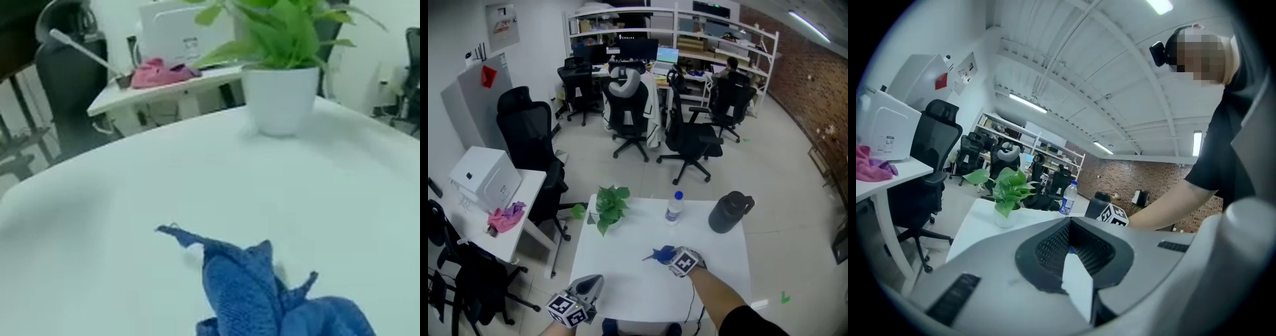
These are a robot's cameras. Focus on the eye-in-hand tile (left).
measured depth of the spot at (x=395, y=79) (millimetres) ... 2052
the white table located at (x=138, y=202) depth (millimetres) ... 244
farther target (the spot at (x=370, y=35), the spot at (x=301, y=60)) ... spot at (x=370, y=35)
